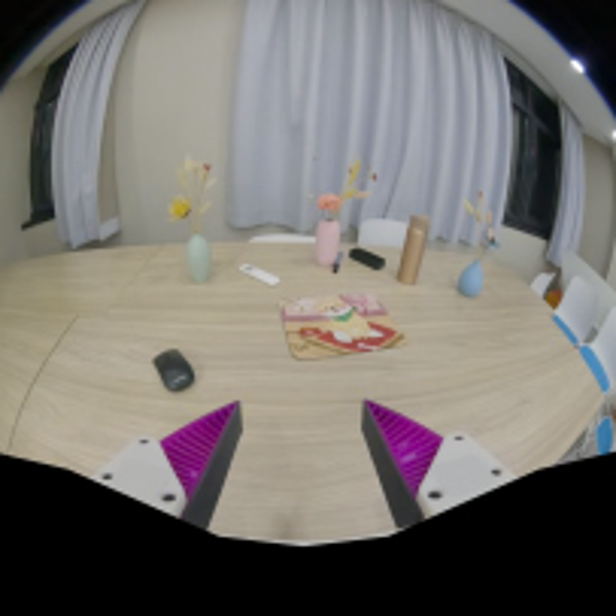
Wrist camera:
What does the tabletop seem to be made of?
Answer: It seems to be made of light wood or a wood-look laminate.
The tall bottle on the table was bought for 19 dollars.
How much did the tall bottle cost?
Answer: 19 dollars
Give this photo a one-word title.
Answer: Tabletop
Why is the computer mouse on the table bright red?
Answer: It isn't red; it's black.
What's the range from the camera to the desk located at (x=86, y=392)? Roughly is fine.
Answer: 0.34 m
